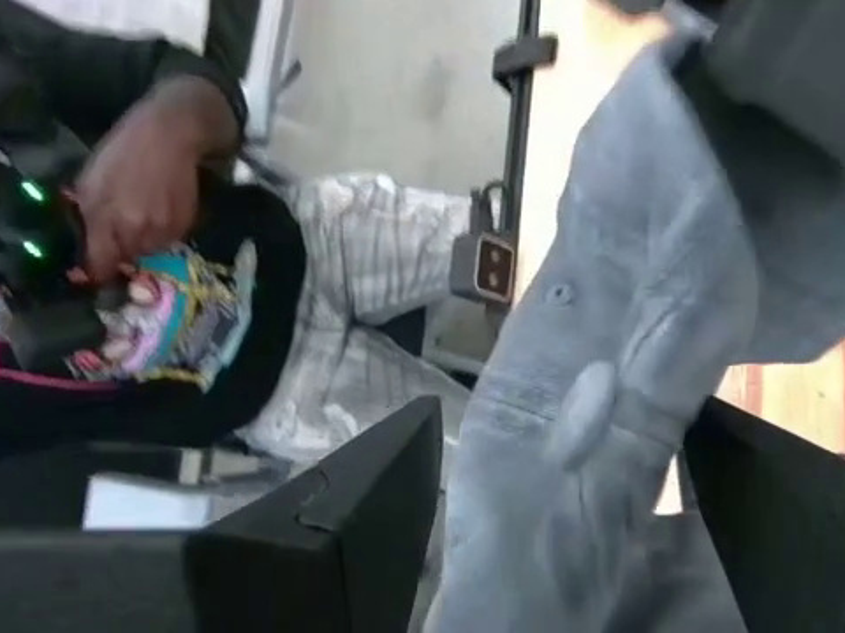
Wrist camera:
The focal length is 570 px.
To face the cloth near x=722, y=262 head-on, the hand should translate 0.9 in right and 1.3 in up.
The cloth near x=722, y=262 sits 3.4 in from the camera.
